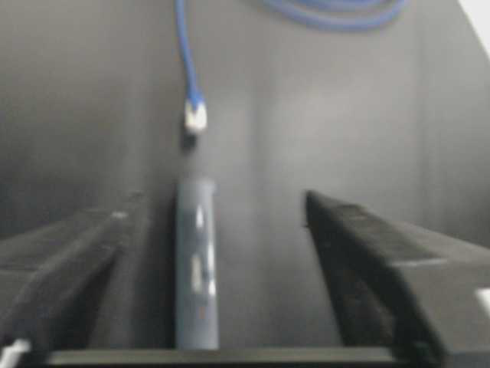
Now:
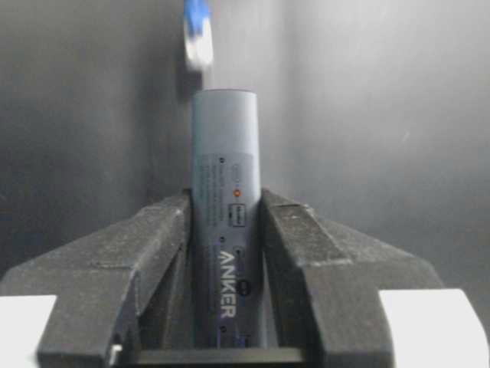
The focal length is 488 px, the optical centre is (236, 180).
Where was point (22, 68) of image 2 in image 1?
[73, 131]
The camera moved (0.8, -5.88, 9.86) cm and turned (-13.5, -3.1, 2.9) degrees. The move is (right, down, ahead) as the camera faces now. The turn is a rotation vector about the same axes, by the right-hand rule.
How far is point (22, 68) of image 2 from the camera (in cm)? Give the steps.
Same point in image 1: (73, 131)
Lens distortion: small
With the camera's turn undone = (73, 131) rotated by (13.5, 3.1, -2.9) degrees = (89, 20)
Disparity in x = 89 − 22 = 67 px
Pixels from centre = 89 − 236 = -147 px
Depth = (focal length × move right − pixels from centre × move ahead) ÷ disparity = (488 × 0.8 − (-147) × 9.86) ÷ 67 = (390.4 − (-1449.42)) ÷ 67 = 1839.82 ÷ 67 = 27.5 cm
